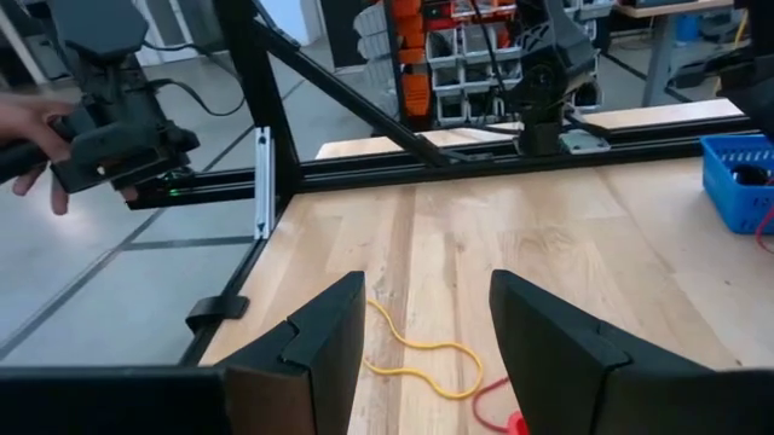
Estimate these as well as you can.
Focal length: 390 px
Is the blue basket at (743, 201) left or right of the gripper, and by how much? 30.9 centimetres right
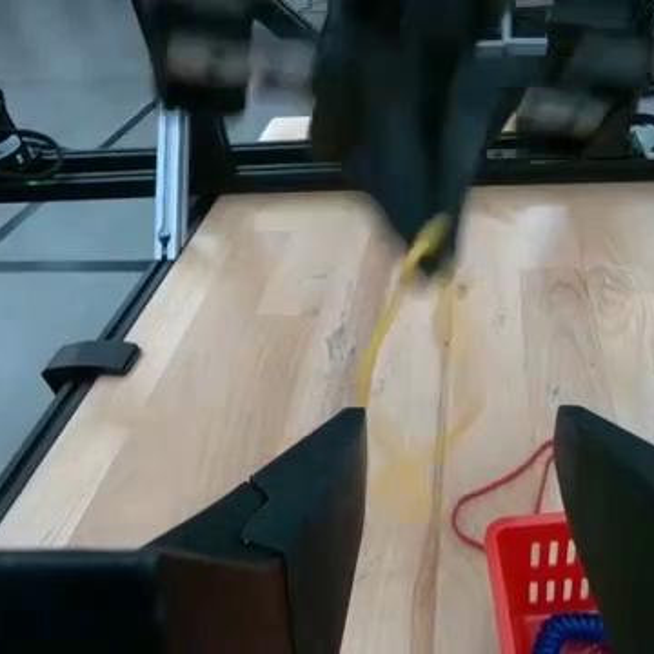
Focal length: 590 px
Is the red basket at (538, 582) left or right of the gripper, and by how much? 4.4 centimetres right
